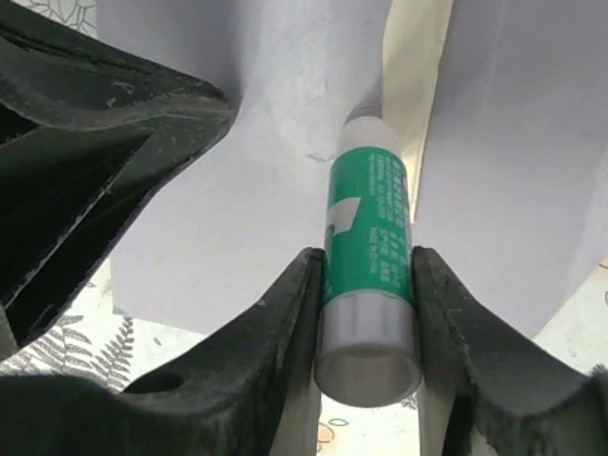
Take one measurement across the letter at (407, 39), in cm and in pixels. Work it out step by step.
True size ≈ 1.5 cm
Edges: (385, 35), (442, 46)
Size in pixels = √((442 - 385)² + (46 - 35)²) = 58 px
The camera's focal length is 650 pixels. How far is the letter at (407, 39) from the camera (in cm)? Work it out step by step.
Distance from the camera = focal length × true size / size in pixels = 650 × 1.5 / 58 = 16.8 cm
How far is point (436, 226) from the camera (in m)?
0.187
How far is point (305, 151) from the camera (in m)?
0.185
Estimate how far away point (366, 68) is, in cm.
17.2
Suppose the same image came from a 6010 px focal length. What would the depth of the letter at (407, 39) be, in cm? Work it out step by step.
Distance from the camera = focal length × true size / size in pixels = 6010 × 1.5 / 58 = 155.4 cm
